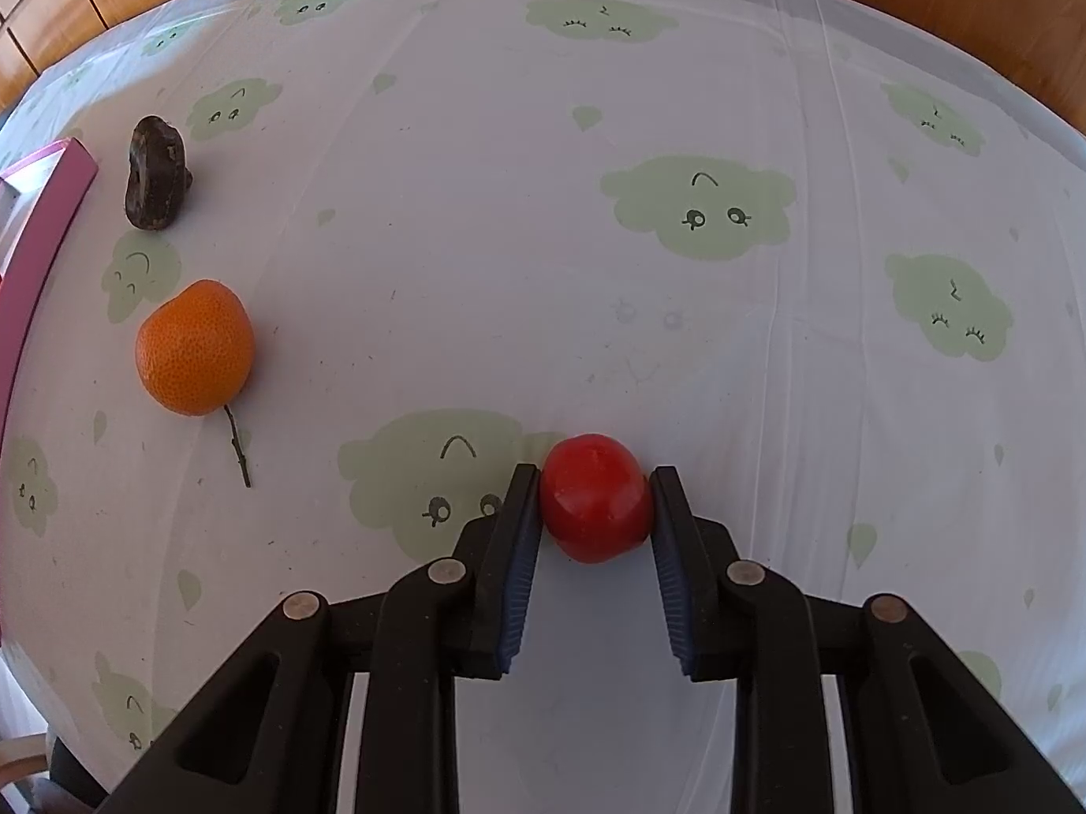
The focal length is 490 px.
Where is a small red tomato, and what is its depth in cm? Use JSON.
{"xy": [594, 489], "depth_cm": 10.7}
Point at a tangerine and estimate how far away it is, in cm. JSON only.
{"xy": [195, 346], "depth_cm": 10.1}
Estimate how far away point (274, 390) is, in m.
0.128
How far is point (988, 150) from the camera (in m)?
0.190
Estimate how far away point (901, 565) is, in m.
0.119
